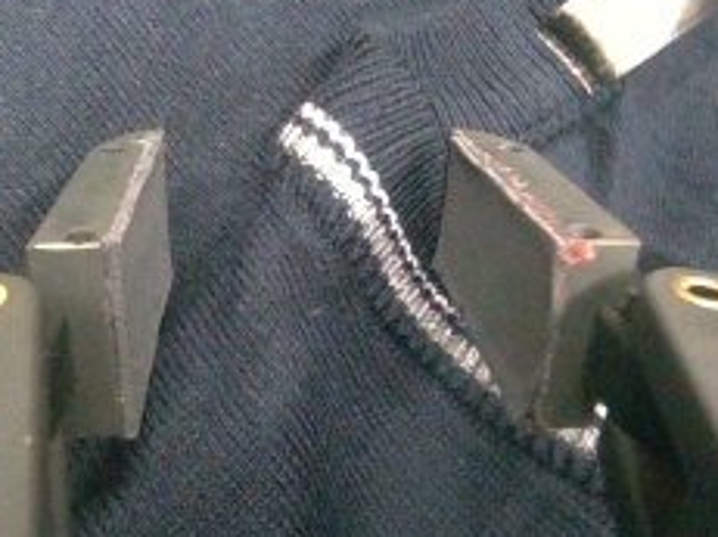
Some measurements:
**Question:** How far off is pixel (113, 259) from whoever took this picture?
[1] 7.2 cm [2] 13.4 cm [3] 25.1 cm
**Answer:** 1

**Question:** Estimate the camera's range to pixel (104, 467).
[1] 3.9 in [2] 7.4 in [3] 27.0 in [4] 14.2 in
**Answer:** 1

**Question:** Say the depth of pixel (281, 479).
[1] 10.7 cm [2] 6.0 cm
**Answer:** 1

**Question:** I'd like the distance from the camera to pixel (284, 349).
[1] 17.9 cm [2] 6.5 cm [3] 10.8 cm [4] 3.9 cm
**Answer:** 3

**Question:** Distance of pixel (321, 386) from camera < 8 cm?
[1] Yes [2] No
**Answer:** 2

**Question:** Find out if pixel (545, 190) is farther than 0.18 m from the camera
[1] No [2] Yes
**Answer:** 1

